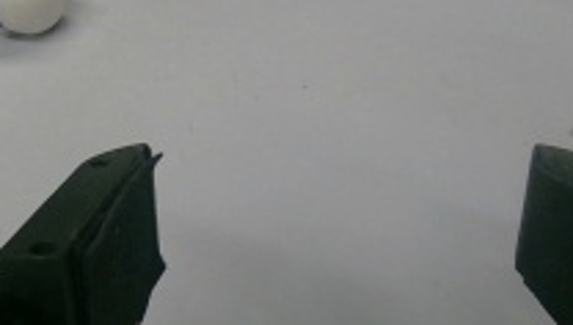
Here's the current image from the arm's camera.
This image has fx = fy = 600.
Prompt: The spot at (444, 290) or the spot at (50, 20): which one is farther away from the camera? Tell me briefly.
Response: That would be the spot at (50, 20).

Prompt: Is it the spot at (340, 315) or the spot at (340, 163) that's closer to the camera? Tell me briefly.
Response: That's the spot at (340, 315).

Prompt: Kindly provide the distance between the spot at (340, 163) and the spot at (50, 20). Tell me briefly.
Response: Estimated: 123 millimeters.

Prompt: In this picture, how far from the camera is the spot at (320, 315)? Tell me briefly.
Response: I'd say 128 millimeters.

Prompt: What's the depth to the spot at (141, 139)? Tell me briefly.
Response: Looks like 173 millimeters.

